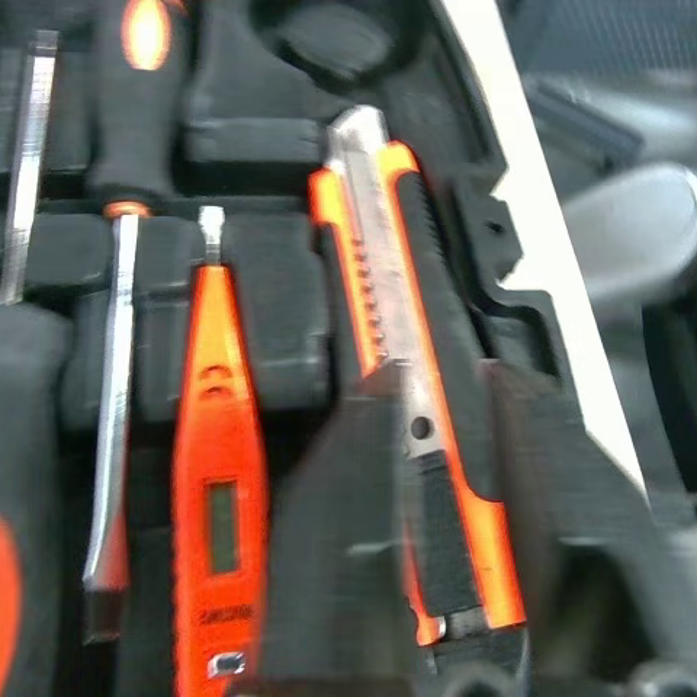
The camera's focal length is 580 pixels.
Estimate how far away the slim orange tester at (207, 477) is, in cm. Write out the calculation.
True size ≈ 1.8 cm
Opposite edges: (173, 477), (266, 477)
Size in pixels = 266 - 173 = 93 px
Distance from the camera = focal length × true size / size in pixels = 580 × 1.8 / 93 = 11.2 cm
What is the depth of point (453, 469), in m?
0.107
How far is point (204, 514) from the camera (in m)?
0.109
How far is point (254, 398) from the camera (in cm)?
12.6
